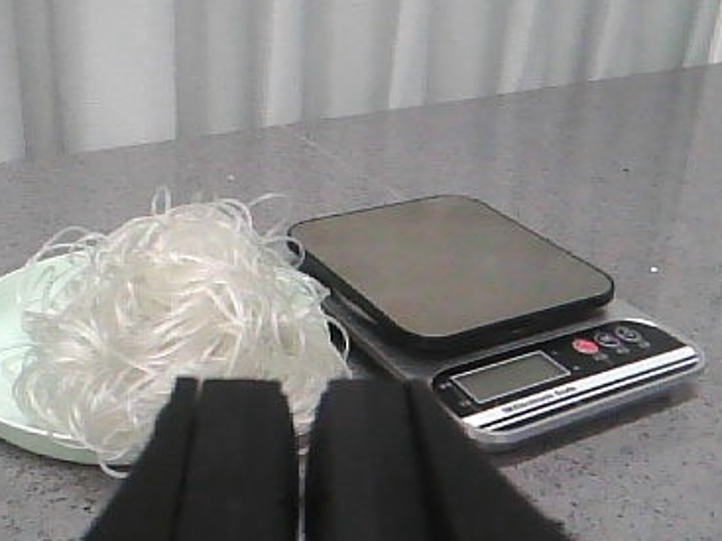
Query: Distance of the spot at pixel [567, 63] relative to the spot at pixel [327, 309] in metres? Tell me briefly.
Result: Around 0.633 metres, point to point.
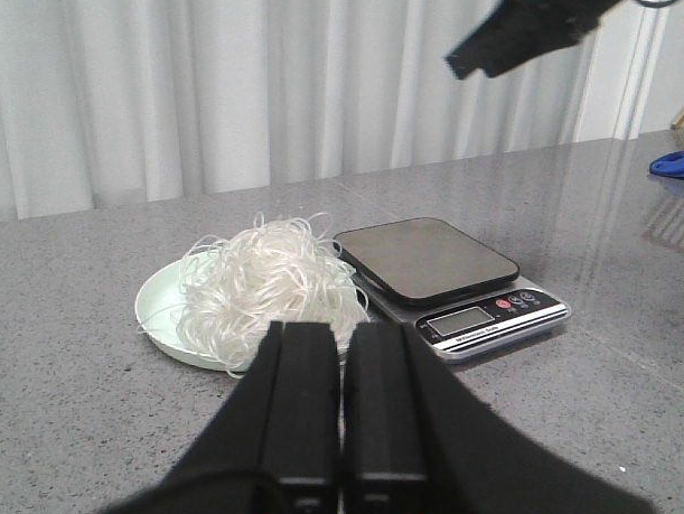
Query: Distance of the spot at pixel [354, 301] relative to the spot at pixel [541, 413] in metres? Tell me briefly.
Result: Around 0.155 metres, point to point.
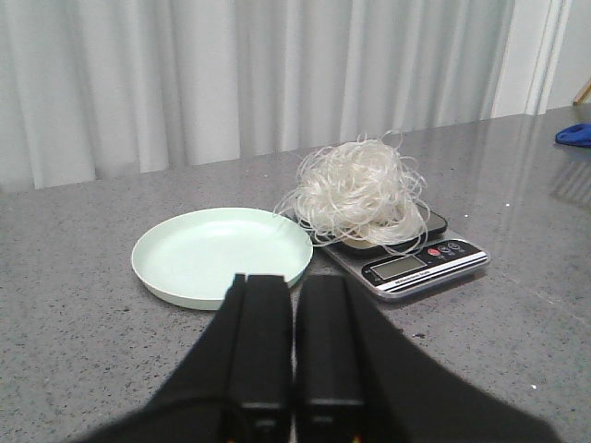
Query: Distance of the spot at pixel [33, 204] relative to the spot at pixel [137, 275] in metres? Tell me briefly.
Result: Around 0.248 metres, point to point.
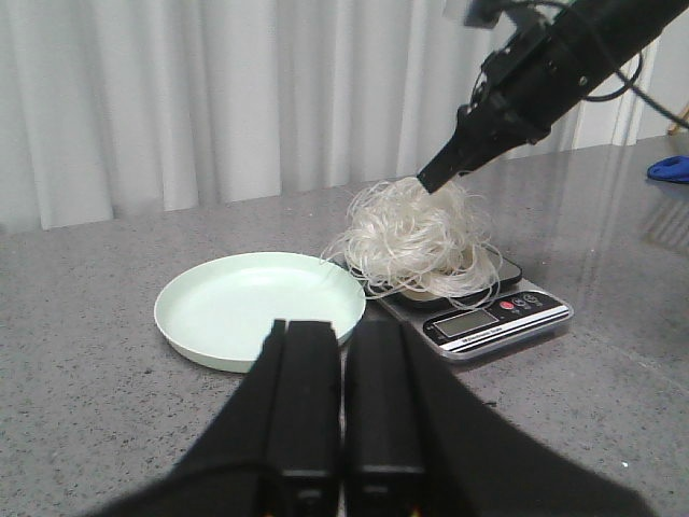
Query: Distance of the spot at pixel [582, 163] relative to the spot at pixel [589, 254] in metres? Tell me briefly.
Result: Around 0.444 metres, point to point.
